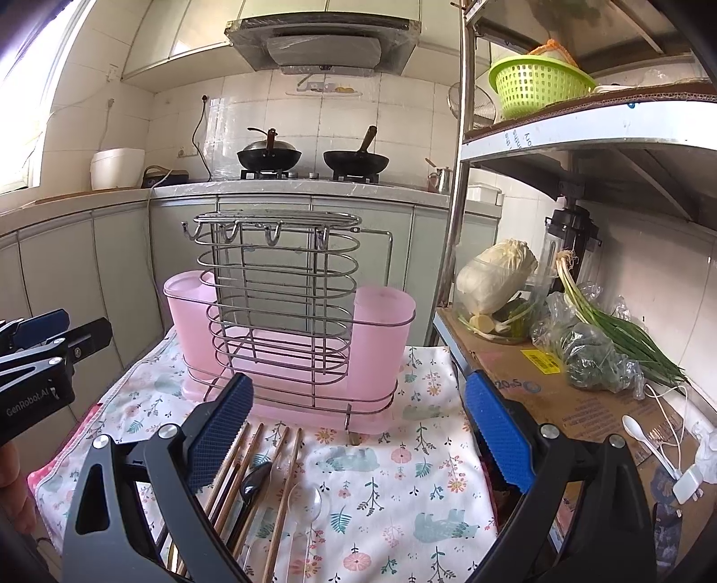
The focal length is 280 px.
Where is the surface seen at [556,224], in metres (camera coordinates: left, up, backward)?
(-0.461, 0.168, -0.510)

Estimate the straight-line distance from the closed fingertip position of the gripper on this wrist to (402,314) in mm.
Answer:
122

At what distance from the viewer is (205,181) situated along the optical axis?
4.715ft

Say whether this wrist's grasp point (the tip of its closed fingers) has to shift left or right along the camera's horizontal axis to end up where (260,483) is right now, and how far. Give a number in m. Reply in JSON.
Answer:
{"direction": "left", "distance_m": 0.096}

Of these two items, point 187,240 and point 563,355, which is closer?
point 563,355

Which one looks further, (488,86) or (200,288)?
(488,86)

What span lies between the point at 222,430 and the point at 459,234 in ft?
2.006

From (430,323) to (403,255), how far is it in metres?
0.472

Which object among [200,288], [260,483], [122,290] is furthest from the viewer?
[122,290]

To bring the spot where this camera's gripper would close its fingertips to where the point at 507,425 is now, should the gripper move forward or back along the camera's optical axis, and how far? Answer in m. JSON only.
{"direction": "back", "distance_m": 0.052}

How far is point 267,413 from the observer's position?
287 mm

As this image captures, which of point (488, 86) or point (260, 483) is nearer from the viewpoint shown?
point (260, 483)

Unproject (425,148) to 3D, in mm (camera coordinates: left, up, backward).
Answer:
(-387, 875, -1441)

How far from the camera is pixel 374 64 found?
1160 mm

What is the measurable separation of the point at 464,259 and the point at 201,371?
0.504m

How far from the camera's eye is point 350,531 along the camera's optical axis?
0.607ft

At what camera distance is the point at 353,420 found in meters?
0.284

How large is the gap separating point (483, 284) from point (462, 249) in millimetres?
114

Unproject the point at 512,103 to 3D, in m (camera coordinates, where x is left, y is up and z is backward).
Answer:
(-0.224, 0.283, -0.285)

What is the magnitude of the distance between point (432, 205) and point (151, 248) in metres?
1.277

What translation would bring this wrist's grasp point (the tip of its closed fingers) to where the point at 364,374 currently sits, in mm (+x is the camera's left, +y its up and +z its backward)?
(-3, -42, -141)

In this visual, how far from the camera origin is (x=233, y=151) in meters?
1.394

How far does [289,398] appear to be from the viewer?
0.981 ft

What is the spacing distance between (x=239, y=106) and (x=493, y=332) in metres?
1.785

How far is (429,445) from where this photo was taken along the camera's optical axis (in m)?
0.292

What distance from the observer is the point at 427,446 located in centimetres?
29.0

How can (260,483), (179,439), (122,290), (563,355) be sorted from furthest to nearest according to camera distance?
(122,290) > (563,355) > (260,483) > (179,439)
